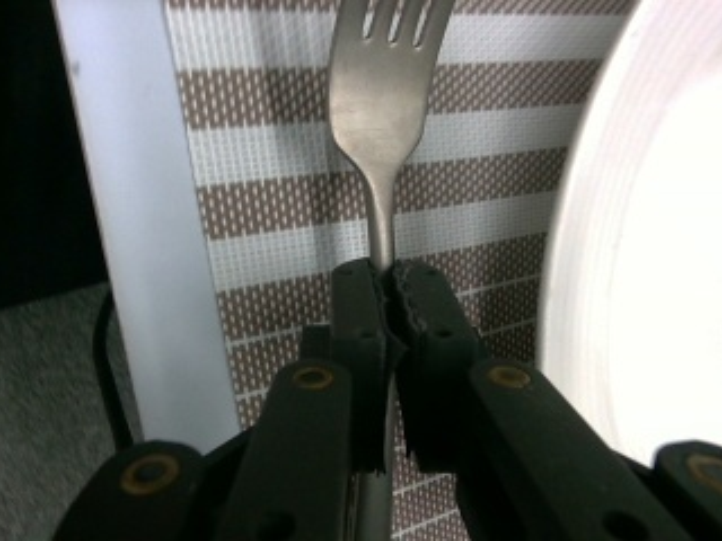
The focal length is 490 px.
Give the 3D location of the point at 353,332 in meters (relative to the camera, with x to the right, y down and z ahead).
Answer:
(-0.001, 0.010, 0.075)

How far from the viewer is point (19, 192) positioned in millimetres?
186

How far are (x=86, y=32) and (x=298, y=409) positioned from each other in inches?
3.10

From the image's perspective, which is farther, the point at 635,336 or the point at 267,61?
the point at 635,336

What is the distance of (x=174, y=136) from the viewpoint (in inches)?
3.80

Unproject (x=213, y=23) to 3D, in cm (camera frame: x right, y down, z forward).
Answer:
(-2.9, -4.9, 9.5)

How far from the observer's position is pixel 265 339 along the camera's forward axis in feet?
0.360

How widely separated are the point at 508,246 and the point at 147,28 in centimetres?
9.8

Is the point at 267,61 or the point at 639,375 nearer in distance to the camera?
the point at 267,61

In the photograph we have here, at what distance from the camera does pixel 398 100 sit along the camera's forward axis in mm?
86

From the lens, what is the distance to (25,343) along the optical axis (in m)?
0.677

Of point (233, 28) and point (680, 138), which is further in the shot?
point (680, 138)

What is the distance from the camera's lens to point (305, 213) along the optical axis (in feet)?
0.356

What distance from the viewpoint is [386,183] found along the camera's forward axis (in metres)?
0.087

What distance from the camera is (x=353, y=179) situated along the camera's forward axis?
108 millimetres

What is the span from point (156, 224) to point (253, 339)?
32 mm

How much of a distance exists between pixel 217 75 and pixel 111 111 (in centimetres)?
2.2

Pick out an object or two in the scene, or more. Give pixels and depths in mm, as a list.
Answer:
- metal fork [384, 91]: 85 mm
- placemat [271, 204]: 105 mm
- plate [711, 226]: 156 mm
